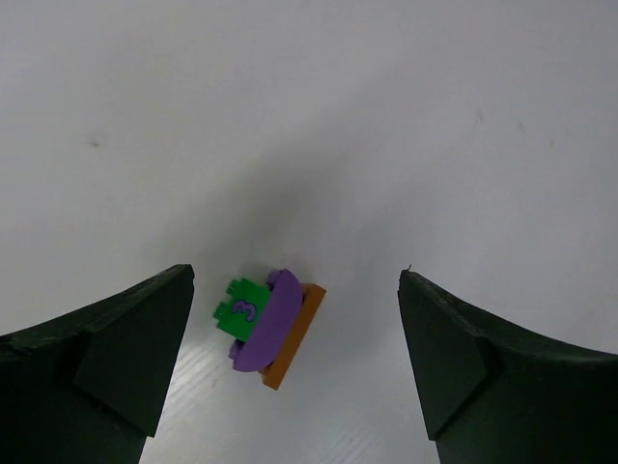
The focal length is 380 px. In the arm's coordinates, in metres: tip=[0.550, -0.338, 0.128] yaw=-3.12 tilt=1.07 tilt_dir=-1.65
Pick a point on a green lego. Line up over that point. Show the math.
Green lego: at (237, 314)
Going straight down, the gripper lands at: (275, 287)
Offset right in the image ≈ -0.021 m
Offset up in the image ≈ -0.017 m
Image right, in the arm's axes = (cos(yaw), sin(yaw)) = (cos(-3.12), sin(-3.12)) = (-1.000, -0.022)
Image up, in the arm's axes = (-sin(yaw), cos(yaw)) = (0.022, -1.000)
Move = offset right · image right + offset up · image up = -0.021 · (-1.000, -0.022) + (-0.017) · (0.022, -1.000) = (0.021, 0.017) m
Goal = tip + move = (0.550, -0.338) + (0.021, 0.017) = (0.571, -0.321) m
Length of the move = √(0.021² + 0.017²) = 0.027 m
Lined up already (within 0.02 m)? 0.027 ≥ 0.02, so no
